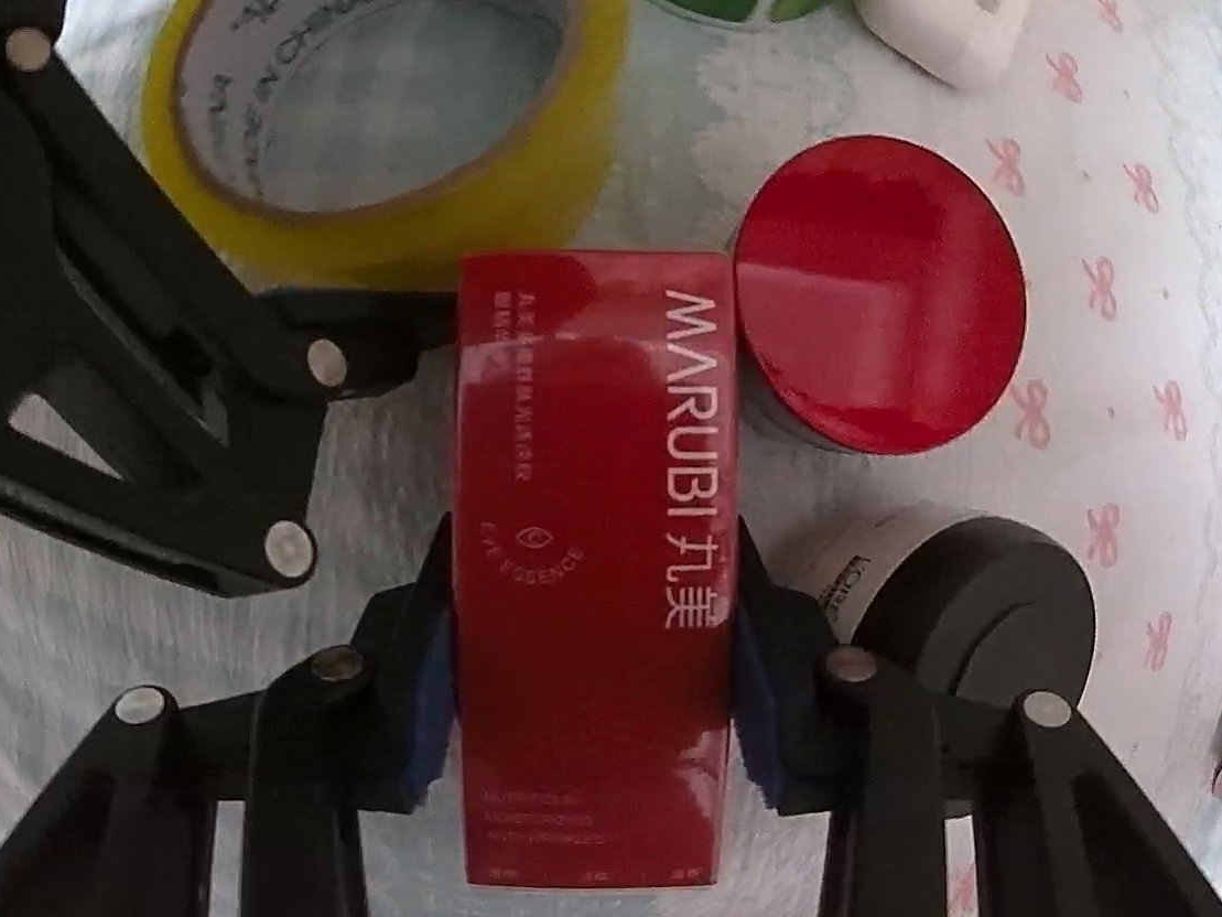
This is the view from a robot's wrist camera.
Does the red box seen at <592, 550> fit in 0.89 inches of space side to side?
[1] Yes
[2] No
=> [2] No
